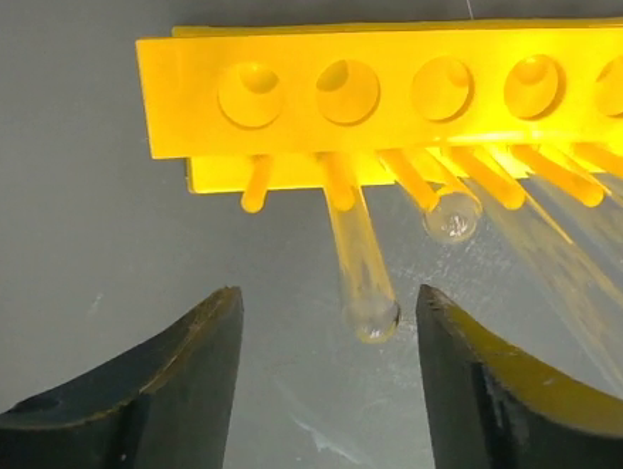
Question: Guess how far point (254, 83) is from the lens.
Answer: 18.4 cm

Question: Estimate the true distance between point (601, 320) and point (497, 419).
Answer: 29.1 cm

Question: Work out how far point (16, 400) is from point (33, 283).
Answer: 7.8 cm

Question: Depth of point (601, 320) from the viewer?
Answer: 32.7 cm

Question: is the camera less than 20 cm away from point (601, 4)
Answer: no

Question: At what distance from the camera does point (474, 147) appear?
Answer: 20.0 cm

